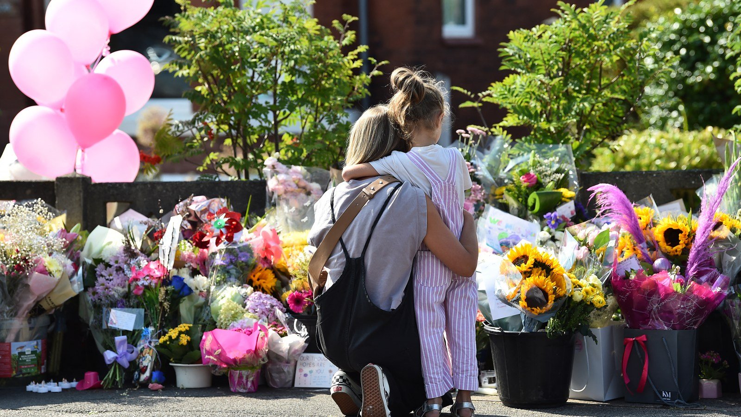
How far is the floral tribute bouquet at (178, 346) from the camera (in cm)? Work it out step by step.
Endpoints: (155, 346), (199, 346)
Physical size ≈ 26.2 cm
Size in pixels = 199 - 155 = 44 px
Focal length ≈ 1570 px
Distance from the camera = focal length * physical size / size in pixels = 1570 * 26.2 / 44 = 934.9 cm
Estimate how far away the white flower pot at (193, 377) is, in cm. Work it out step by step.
Endpoints: (175, 375), (211, 376)
Physical size ≈ 21.7 cm
Size in pixels = sqrt((211 - 175)^2 + (376 - 375)^2) = 36 px
Distance from the camera = focal length * physical size / size in pixels = 1570 * 21.7 / 36 = 946.4 cm
